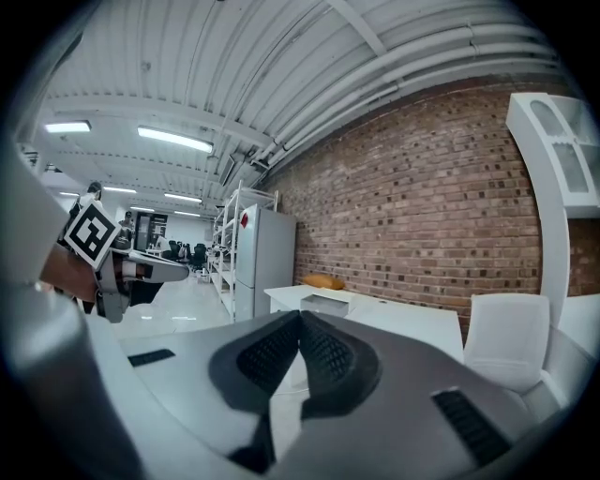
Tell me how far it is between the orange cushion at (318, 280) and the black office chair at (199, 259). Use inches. 231.7 inches.
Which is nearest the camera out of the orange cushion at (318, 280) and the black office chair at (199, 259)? The orange cushion.
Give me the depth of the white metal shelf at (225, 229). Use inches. 91.5 inches.
